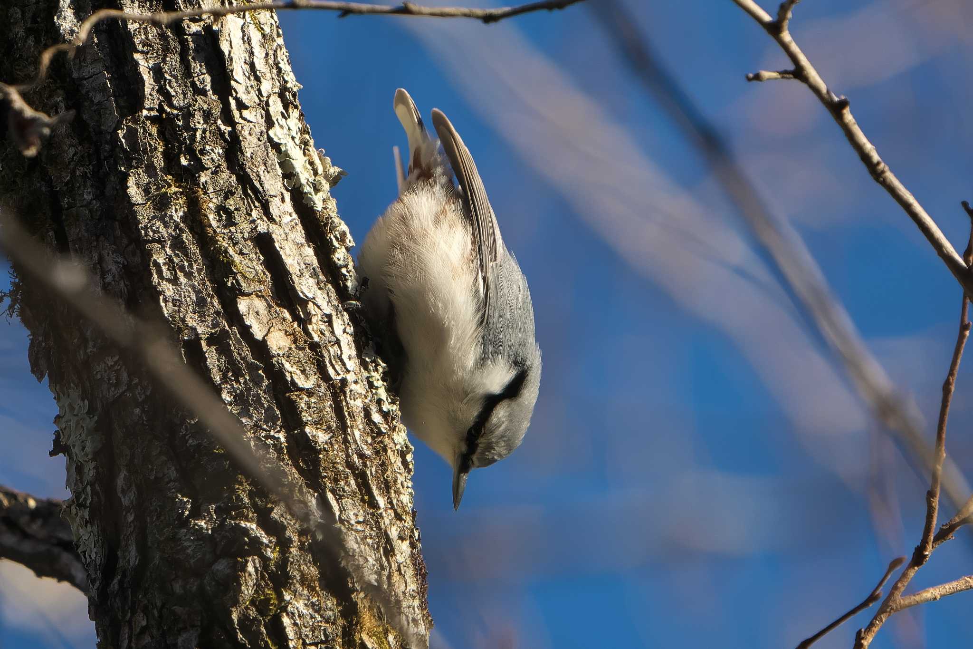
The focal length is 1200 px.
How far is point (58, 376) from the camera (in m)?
0.28
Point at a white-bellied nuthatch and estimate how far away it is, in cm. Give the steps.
Pixel: (452, 307)
Opposite edges: (405, 92), (457, 506)
Apparent span = √((457 − 405)² + (506 − 92)²) = 417 px
True span ≈ 12.5 cm
Depth = focal length × true span ÷ apparent span = 1200 × 12.5 ÷ 417 = 36.0 cm
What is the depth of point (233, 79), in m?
0.29
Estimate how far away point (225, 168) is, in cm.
28.7
